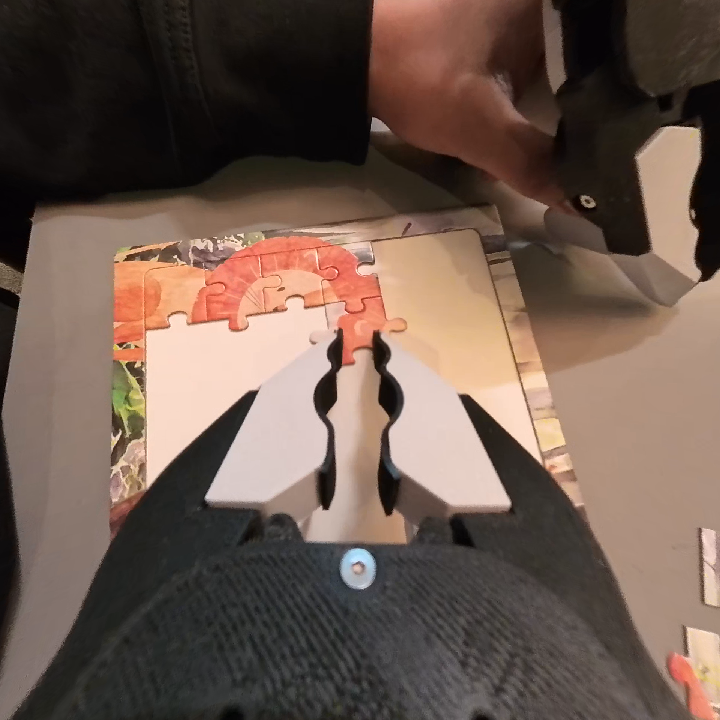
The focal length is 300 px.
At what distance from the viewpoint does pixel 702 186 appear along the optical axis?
0.12 m

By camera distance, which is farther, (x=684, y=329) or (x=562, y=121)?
(x=684, y=329)

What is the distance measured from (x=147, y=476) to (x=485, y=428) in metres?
0.15

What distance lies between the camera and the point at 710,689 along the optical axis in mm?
126

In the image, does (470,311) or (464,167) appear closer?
(470,311)

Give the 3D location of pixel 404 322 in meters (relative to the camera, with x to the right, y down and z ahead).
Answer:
(0.024, -0.020, 0.162)

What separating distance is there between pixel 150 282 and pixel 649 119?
0.712ft

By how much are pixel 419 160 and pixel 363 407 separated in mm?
154

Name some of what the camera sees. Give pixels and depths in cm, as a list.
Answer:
- puzzle tray (128,393): 15.1 cm

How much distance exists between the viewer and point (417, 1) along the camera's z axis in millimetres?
120

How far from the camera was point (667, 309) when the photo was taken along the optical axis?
0.542 feet

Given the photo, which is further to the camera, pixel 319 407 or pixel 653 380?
pixel 653 380

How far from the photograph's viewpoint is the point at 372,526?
139 millimetres

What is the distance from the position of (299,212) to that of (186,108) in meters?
0.07

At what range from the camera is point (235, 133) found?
6.08 inches

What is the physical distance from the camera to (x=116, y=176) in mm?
166

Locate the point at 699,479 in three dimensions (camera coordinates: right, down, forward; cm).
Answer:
(16.4, 5.7, 14.6)

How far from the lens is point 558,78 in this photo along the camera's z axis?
0.296 ft
